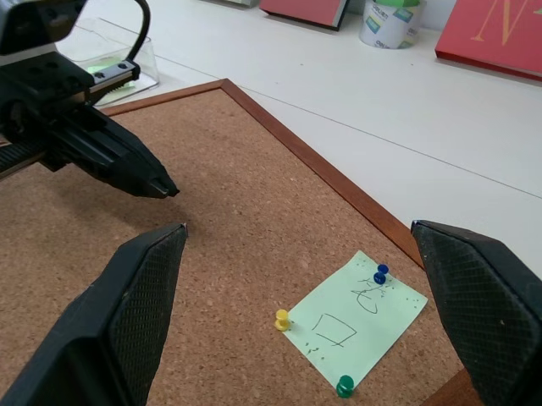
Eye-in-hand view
The distance separating the surface at (349, 238) and the surface at (286, 79) is roughly 11.0 in.
Looking through the camera, the surface at (354, 386) is about 6.4 in away.
The image puts the surface at (406, 21) at a depth of 19.8 in.
The distance from the camera to the surface at (349, 238) comes out to 9.2 in.
Comparing how far the surface at (286, 79) and the surface at (475, 291) are from the camera, the farther is the surface at (286, 79).
The distance between the lens and the surface at (283, 239) is 9.1 in.
